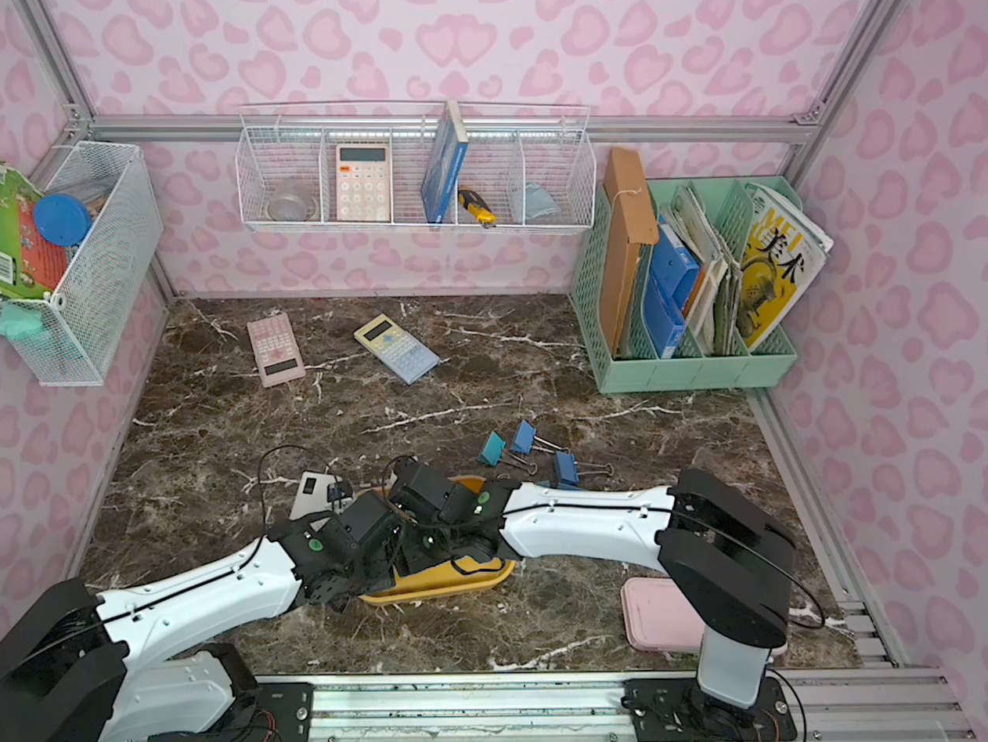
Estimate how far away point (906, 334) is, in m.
0.833
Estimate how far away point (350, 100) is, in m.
0.961
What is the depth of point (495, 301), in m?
1.218
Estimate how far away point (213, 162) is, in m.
1.043
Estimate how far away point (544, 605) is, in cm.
83.7
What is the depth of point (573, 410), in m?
1.047
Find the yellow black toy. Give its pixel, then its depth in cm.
(470, 200), 97.5 cm
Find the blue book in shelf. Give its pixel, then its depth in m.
(444, 169), 0.896 m
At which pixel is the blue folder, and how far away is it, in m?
(674, 270), 0.979 m
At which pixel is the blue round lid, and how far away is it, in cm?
(63, 221), 76.4 cm
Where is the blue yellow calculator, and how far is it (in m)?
(406, 355), 1.110 m
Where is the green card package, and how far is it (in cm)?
(12, 258), 70.6 cm
